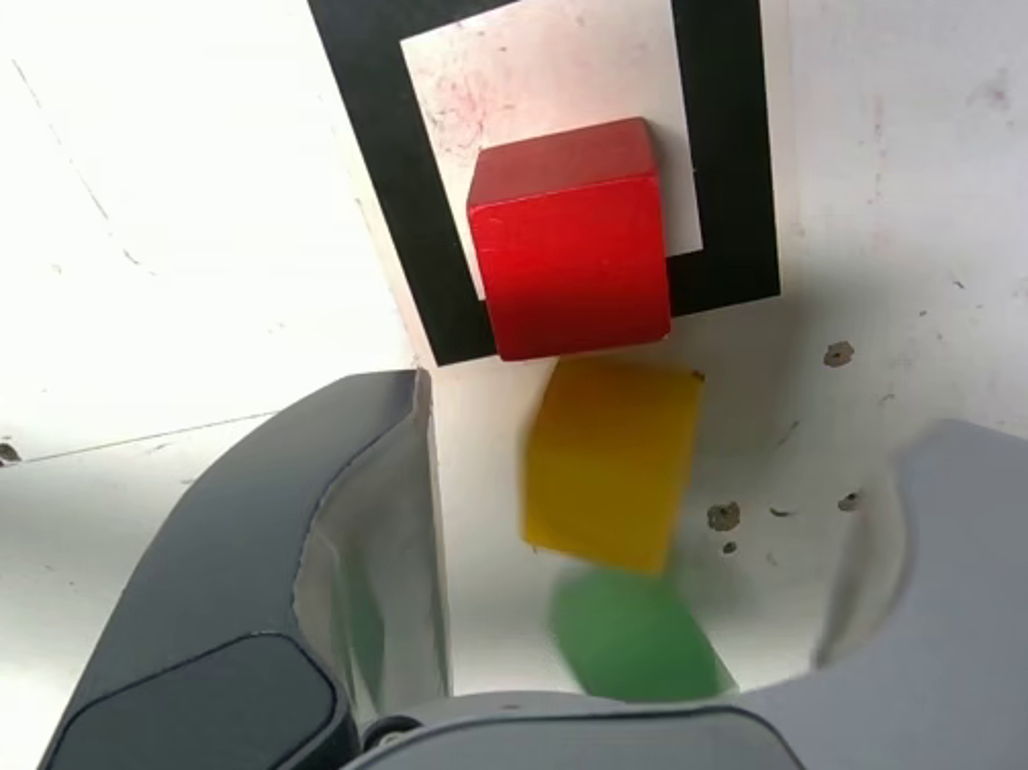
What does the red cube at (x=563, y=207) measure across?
The true width of the red cube at (x=563, y=207) is 3.9 cm.

